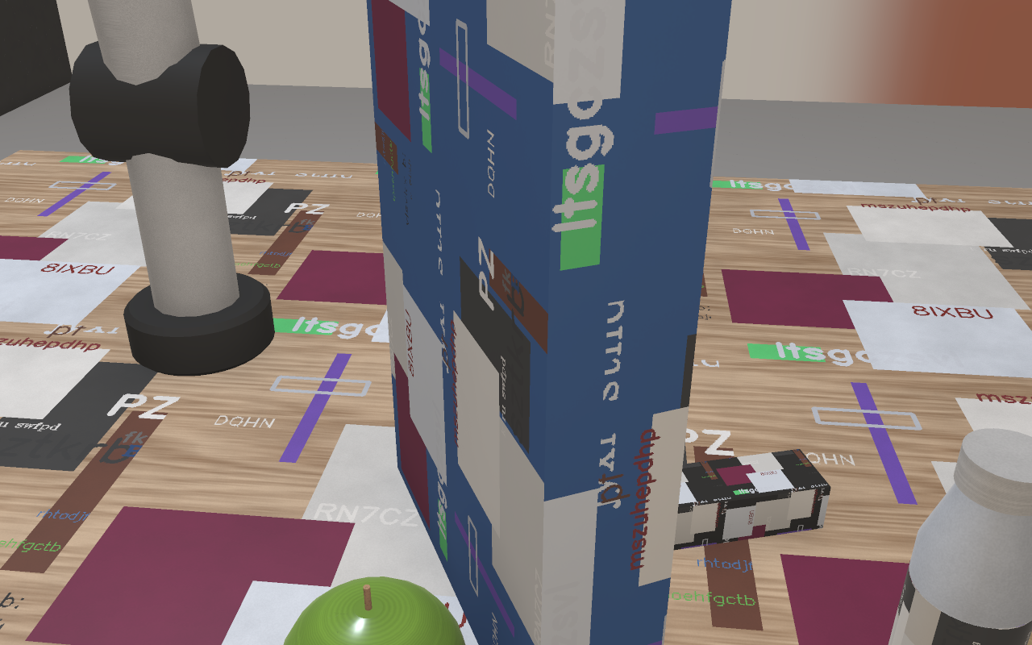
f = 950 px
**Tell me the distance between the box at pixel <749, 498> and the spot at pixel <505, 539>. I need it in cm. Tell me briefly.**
About 16.6 centimeters apart.

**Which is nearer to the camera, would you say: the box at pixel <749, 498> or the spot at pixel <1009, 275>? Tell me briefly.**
The box at pixel <749, 498>.

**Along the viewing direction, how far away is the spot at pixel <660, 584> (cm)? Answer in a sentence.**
The spot at pixel <660, 584> sits about 33.4 centimeters away.

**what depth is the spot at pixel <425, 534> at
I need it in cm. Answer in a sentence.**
It's roughly 47.7 centimeters from the lens.

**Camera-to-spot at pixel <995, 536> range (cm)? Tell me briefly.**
About 30.6 centimeters from the camera.

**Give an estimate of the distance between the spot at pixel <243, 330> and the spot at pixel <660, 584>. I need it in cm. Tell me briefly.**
About 36.9 centimeters apart.

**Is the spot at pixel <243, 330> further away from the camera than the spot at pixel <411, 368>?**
yes

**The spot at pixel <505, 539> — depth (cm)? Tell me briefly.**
Around 34.4 centimeters.

